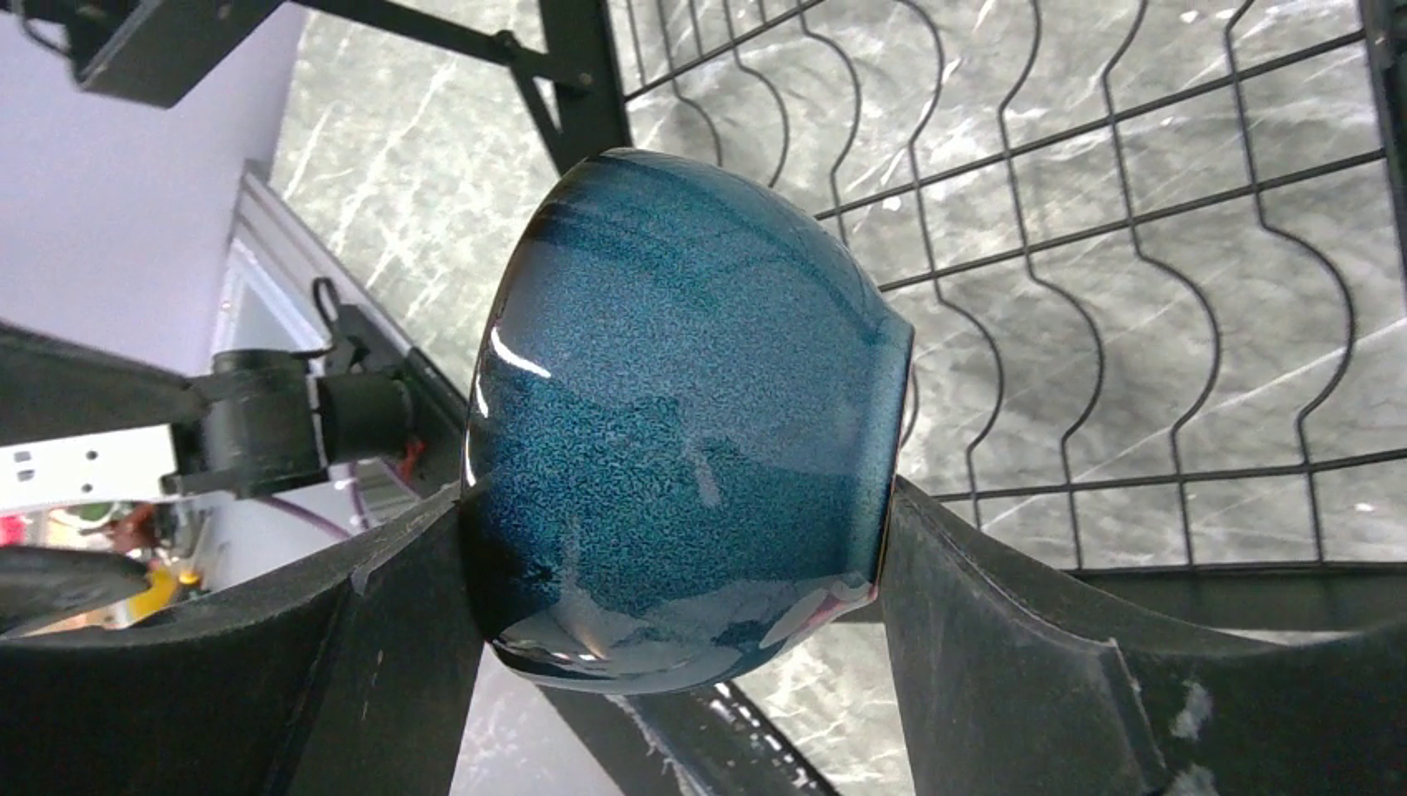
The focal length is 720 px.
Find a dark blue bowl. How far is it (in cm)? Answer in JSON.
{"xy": [686, 402], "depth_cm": 11.6}
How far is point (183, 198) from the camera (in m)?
0.62
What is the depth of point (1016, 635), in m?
0.07
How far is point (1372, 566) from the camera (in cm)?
23.9
